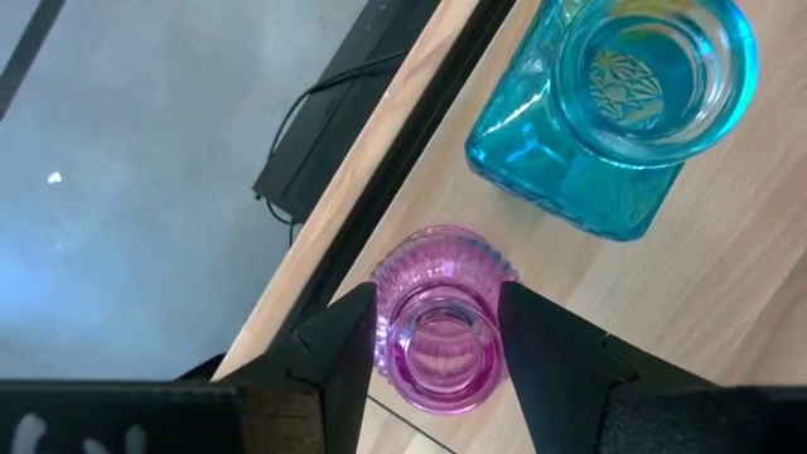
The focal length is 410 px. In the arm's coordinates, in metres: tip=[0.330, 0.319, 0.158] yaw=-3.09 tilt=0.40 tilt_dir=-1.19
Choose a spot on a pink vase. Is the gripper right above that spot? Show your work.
Pink vase: at (438, 276)
Spot straight below the gripper: (444, 300)
Gap right in the image ~ -0.002 m
Gap up in the image ~ 0.006 m
Image right, in the arm's axes = (cos(yaw), sin(yaw)) = (cos(-3.09), sin(-3.09)) = (-0.999, -0.052)
Image up, in the arm's axes = (-sin(yaw), cos(yaw)) = (0.052, -0.999)
Move = gap right * image right + gap up * image up = -0.002 * (-0.999, -0.052) + 0.006 * (0.052, -0.999) = (0.002, -0.006) m
Goal = tip + move = (0.330, 0.319) + (0.002, -0.006) = (0.332, 0.313) m
Distance to move = sqrt(0.002**2 + (-0.006)**2) = 0.006 m
Lined up (within 0.02 m)? 0.006 < 0.02, so yes
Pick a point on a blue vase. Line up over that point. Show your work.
Blue vase: at (623, 93)
Spot straight below the gripper: (444, 300)
Gap right in the image ~ 0.046 m
Gap up in the image ~ 0.053 m
Image right, in the arm's axes = (cos(yaw), sin(yaw)) = (cos(-3.09), sin(-3.09)) = (-0.999, -0.052)
Image up, in the arm's axes = (-sin(yaw), cos(yaw)) = (0.052, -0.999)
Move = gap right * image right + gap up * image up = 0.046 * (-0.999, -0.052) + 0.053 * (0.052, -0.999) = (-0.043, -0.055) m
Goal = tip + move = (0.330, 0.319) + (-0.043, -0.055) = (0.287, 0.264) m
Distance to move = sqrt((-0.043)**2 + (-0.055)**2) = 0.070 m
Lined up already (within 0.02 m)? 0.070 >= 0.02, so no
